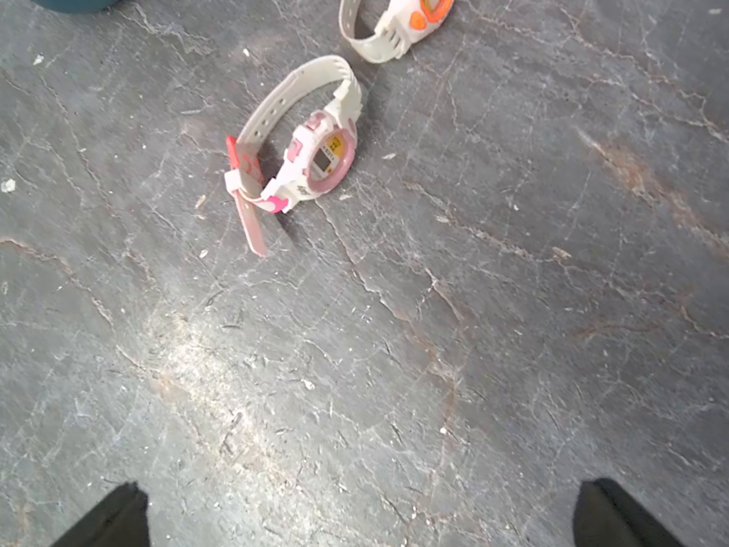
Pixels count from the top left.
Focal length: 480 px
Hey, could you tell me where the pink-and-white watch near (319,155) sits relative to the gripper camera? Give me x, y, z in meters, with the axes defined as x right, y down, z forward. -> (-0.015, -0.033, 0.186)
